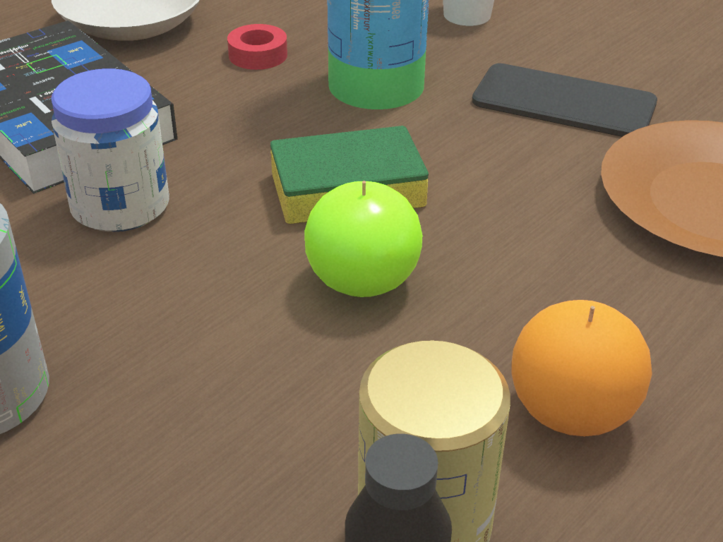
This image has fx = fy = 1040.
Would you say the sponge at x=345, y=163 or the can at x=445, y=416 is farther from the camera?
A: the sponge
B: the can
A
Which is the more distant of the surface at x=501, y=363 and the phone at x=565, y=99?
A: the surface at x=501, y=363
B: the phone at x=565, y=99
B
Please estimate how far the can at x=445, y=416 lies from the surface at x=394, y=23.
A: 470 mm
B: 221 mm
A
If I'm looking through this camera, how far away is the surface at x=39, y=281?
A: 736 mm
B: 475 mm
A
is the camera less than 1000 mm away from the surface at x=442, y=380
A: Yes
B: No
A
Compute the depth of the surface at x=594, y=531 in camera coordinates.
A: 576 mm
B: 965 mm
A
